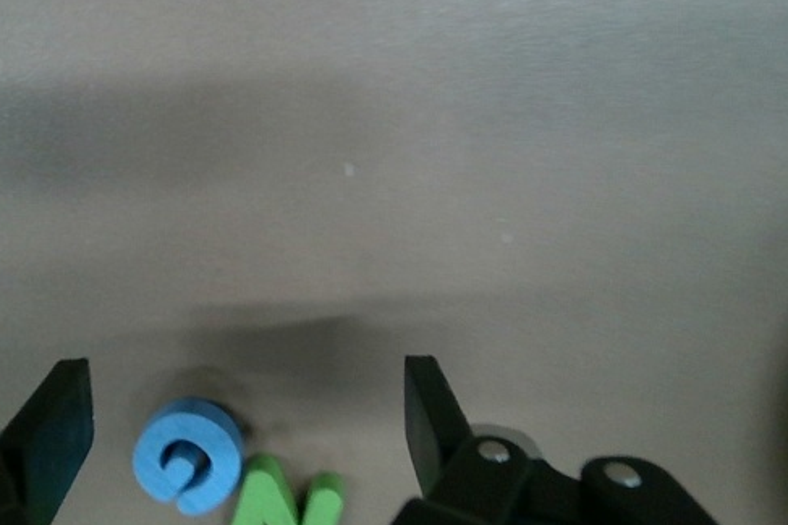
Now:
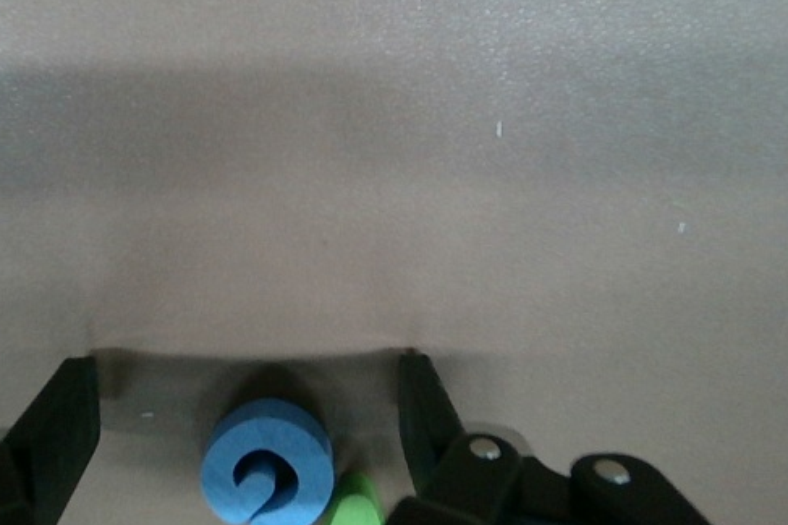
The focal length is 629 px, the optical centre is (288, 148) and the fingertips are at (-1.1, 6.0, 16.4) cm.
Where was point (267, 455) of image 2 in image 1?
[186, 443]
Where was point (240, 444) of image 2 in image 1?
[164, 435]
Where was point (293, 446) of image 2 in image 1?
[207, 436]
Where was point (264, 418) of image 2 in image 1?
[181, 414]
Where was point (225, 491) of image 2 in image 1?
[153, 474]
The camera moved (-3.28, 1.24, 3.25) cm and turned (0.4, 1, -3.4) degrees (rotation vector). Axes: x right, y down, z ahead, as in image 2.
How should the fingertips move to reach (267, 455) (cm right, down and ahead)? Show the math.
Match in image 1: (186, 443)
Lens distortion: small
Without the rotation = (186, 443) rotated by (-0.4, -1, 3.4) degrees = (157, 442)
Parallax in x = 157 - 267 = -110 px
Pixels from centre = 157 - 288 = -131 px
Depth = (focal length * move right - pixels from centre * move ahead) / parallax = (629 * (-3.28) - (-131) * 3.25) / (-110) = (-2063.12 - (-425.75)) / (-110) = -1637.37 / (-110) = 14.9 cm
Right of the camera = (x - centre x) * depth / focal length = (267 - 288) * 14.9 / 629 = -0.5 cm
Down from the camera = (y - centre y) * depth / focal length = (455 - 148) * 14.9 / 629 = 7.3 cm
From the fingertips = (right, down, depth) - fingertips = (-0.5, 7.3, 14.9) - (-1.1, 6.0, 16.4) = (0.6, 1.3, -1.5) cm
Between the fingers? maybe
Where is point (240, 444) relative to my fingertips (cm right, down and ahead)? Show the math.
Match in image 1: (164, 435)
Lens distortion: small
Without the rotation = (164, 435) rotated by (-0.4, -1, 3.4) degrees = (135, 433)
Parallax in x = 135 - 240 = -105 px
Pixels from centre = 135 - 288 = -153 px
Depth = (focal length * move right - pixels from centre * move ahead) / parallax = (629 * (-3.28) - (-153) * 3.25) / (-105) = (-2063.12 - (-497.25)) / (-105) = -1565.87 / (-105) = 14.9 cm
Right of the camera = (x - centre x) * depth / focal length = (240 - 288) * 14.9 / 629 = -1.1 cm
Down from the camera = (y - centre y) * depth / focal length = (444 - 148) * 14.9 / 629 = 7.0 cm
From the fingertips = (right, down, depth) - fingertips = (-1.1, 7.0, 14.9) - (-1.1, 6.0, 16.4) = (0.0, 1.0, -1.5) cm
Between the fingers? yes
